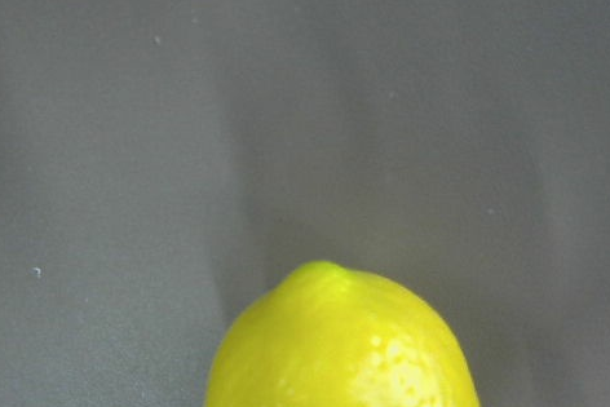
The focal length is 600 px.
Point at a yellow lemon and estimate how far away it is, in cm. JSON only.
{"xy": [340, 383], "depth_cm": 12.4}
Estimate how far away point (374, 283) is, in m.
0.14
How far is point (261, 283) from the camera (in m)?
0.17
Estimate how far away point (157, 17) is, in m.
0.16
